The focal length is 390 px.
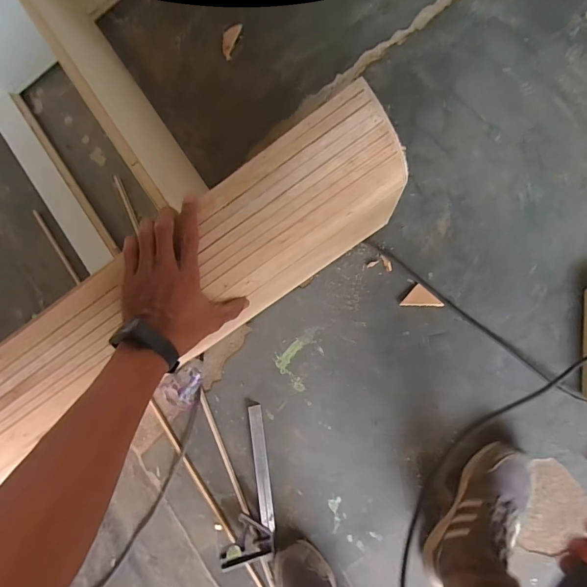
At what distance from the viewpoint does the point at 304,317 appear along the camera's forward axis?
776 mm

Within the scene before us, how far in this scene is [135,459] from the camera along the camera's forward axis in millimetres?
825

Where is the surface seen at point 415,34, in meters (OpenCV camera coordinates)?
(0.233, -0.496, 0.747)

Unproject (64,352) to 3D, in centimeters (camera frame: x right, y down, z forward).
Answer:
(-26.3, 6.7, 44.9)

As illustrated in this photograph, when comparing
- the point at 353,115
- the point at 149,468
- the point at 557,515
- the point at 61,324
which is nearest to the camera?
the point at 353,115

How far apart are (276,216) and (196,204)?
8.4cm

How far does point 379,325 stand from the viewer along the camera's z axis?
29.72 inches

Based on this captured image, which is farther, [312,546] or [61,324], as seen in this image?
[312,546]

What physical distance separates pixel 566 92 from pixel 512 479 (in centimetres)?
68.6

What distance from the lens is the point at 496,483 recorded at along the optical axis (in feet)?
2.194

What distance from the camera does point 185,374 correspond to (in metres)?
0.778

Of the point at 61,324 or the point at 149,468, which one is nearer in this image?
the point at 61,324

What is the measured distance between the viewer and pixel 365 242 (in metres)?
0.754

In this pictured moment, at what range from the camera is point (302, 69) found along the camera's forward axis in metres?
0.773

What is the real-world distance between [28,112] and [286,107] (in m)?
0.586

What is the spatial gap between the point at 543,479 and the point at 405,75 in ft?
2.654

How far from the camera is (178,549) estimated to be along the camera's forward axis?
0.811 metres

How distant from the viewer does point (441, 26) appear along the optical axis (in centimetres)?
74.1

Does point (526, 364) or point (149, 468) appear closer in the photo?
point (526, 364)

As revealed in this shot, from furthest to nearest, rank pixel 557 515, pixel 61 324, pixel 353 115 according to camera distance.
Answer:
1. pixel 557 515
2. pixel 61 324
3. pixel 353 115

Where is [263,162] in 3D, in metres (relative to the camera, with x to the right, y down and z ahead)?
(-0.031, -0.135, 0.403)

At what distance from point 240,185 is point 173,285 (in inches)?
4.95

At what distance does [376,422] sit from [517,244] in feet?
1.406
